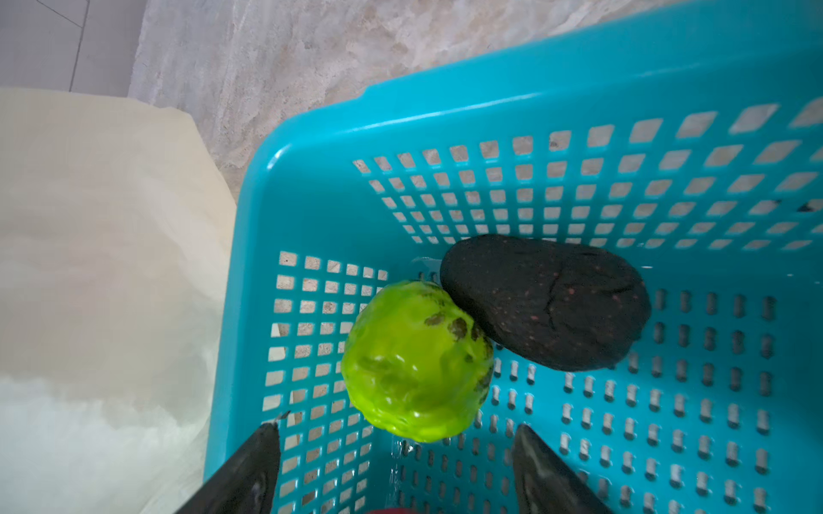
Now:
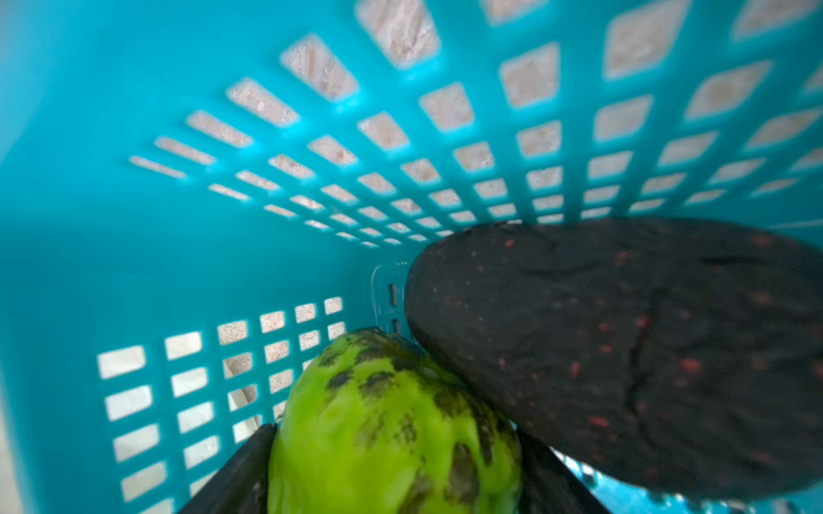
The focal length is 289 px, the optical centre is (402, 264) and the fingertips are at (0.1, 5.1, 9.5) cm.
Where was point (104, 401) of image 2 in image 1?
[277, 273]
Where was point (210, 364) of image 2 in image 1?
[320, 277]
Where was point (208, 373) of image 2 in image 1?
[318, 282]
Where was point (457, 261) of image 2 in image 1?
[477, 247]
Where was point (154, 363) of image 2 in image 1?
[298, 266]
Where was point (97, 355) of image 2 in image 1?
[280, 251]
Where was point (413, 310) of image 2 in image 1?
[448, 270]
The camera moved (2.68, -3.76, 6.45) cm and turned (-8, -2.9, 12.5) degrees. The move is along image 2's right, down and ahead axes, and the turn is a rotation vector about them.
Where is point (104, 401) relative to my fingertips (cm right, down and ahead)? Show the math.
Same point in image 1: (277, 273)
Lens distortion: small
Corrected for the turn = (277, 273) rotated by (8, 2.9, -12.5) degrees = (294, 258)
Parallax in x = 294 - 104 = 190 px
Pixels from centre = 294 - 402 = -108 px
Depth = (focal length * move right - pixels from centre * move ahead) / parallax = (289 * 2.68 - (-108) * 6.45) / 190 = (774.52 - (-696.6)) / 190 = 1471.12 / 190 = 7.7 cm
Right of the camera ~ -8.0 cm
Down from the camera ~ 3.4 cm
Offset = (right, down, depth) - fingertips = (-8.0, 3.4, 7.7) - (0.1, 5.1, 9.5) = (-8.1, -1.7, -1.8) cm
Between the fingers? no
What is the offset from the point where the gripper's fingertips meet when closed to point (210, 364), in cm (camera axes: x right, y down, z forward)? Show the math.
Same point in image 1: (320, 277)
Lens distortion: small
Corrected for the turn = (320, 277) rotated by (8, 2.9, -12.5) degrees = (336, 253)
Parallax in x = 336 - 210 = 126 px
Pixels from centre = 336 - 402 = -66 px
Depth = (focal length * move right - pixels from centre * move ahead) / parallax = (289 * 2.68 - (-66) * 6.45) / 126 = (774.52 - (-425.7)) / 126 = 1200.22 / 126 = 9.5 cm
Right of the camera ~ -6.3 cm
Down from the camera ~ 3.1 cm
Offset = (right, down, depth) - fingertips = (-6.3, 3.1, 9.5) - (0.1, 5.1, 9.5) = (-6.4, -2.0, 0.0) cm
Between the fingers? no
